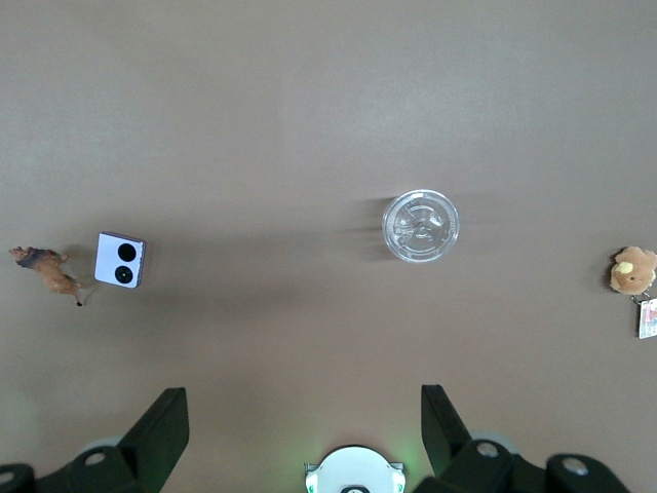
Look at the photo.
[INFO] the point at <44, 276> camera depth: 66 cm.
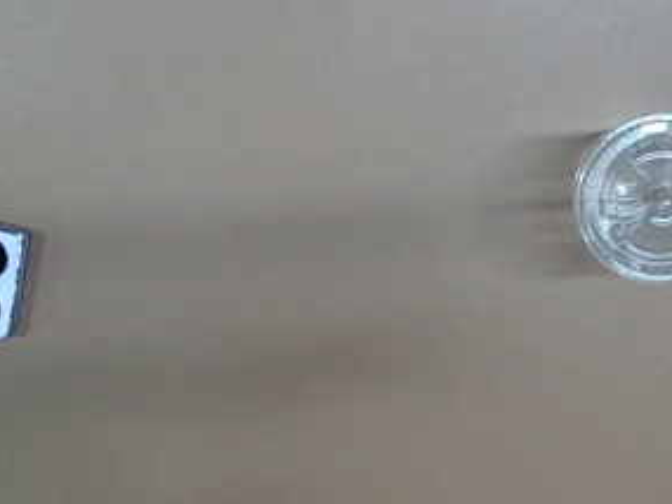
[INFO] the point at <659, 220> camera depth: 51 cm.
